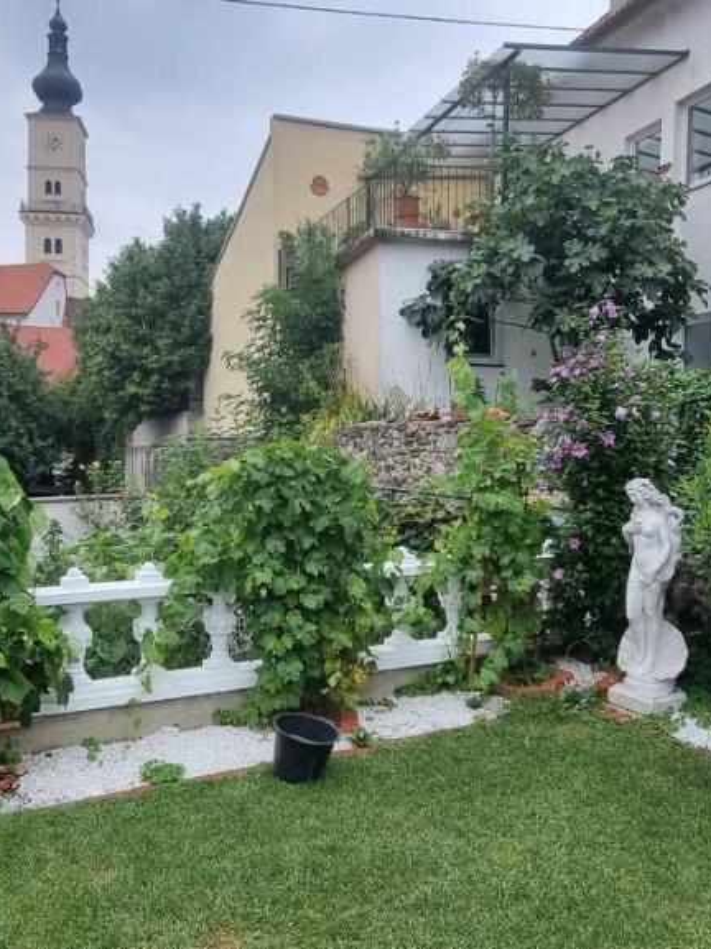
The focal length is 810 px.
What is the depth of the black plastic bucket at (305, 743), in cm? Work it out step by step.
Edges: (304, 711), (304, 783)
Actual size ≈ 28.9 cm
Size in the image = 783 − 711 = 72 px
Depth = focal length × actual size ÷ size in the image = 810 × 28.9 ÷ 72 = 325.1 cm
